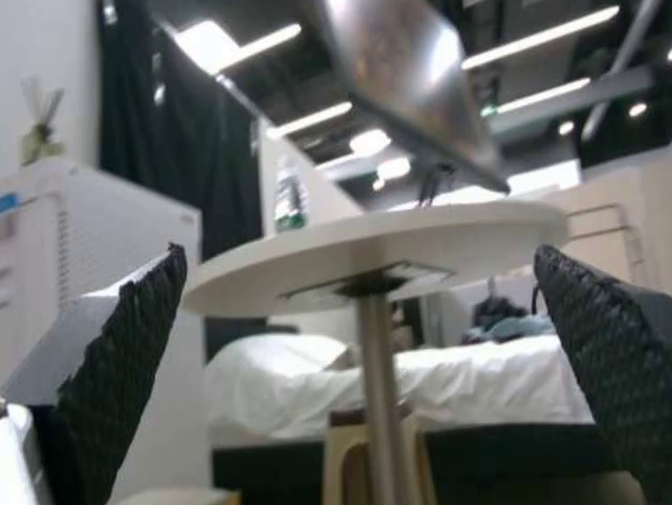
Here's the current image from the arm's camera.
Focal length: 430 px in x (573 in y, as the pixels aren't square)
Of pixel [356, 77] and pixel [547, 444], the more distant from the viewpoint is pixel [547, 444].
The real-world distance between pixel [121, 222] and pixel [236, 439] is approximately 1.198 m.
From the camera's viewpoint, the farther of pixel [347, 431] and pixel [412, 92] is pixel [347, 431].
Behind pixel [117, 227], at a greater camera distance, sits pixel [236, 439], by 0.935 m.
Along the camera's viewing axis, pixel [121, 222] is 1.192 m out.
